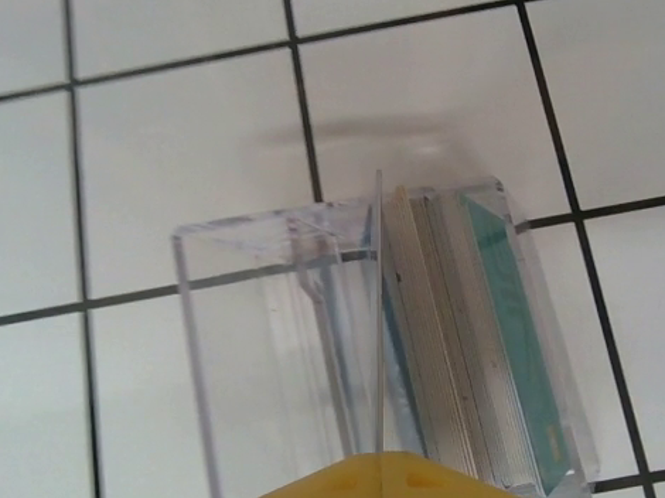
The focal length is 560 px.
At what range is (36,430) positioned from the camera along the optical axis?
21.9 cm

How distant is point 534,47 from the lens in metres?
0.236

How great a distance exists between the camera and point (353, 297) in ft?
0.710

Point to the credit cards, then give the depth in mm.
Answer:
(470,343), 194 mm

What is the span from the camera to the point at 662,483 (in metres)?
0.187

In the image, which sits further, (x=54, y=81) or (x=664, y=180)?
(x=54, y=81)

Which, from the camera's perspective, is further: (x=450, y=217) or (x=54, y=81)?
(x=54, y=81)

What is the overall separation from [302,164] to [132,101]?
0.267ft

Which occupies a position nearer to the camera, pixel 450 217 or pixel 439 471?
pixel 439 471

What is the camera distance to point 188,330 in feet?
0.729

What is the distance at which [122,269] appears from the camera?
232 millimetres

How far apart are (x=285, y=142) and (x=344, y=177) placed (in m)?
0.030

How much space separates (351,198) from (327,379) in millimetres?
73

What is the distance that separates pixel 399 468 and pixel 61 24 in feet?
0.864

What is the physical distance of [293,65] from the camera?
0.246m

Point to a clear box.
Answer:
[259,343]

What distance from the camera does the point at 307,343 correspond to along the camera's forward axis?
21.5cm

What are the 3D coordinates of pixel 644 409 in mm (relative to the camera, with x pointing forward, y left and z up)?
(194, -114, -59)

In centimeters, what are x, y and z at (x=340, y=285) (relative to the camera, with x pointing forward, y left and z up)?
(21.9, -0.3, -1.4)
